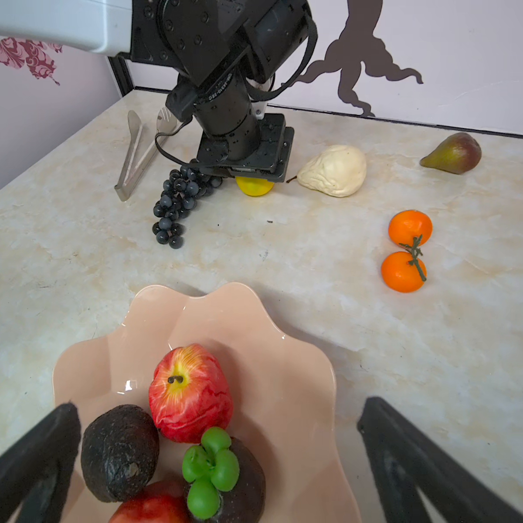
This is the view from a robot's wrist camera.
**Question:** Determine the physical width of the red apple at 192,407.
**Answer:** about 6.2 centimetres

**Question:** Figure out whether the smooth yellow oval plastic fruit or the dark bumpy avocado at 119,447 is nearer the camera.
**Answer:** the dark bumpy avocado

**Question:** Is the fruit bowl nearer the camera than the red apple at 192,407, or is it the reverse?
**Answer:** the red apple

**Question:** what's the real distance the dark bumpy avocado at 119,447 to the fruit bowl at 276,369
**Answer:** about 13.8 centimetres

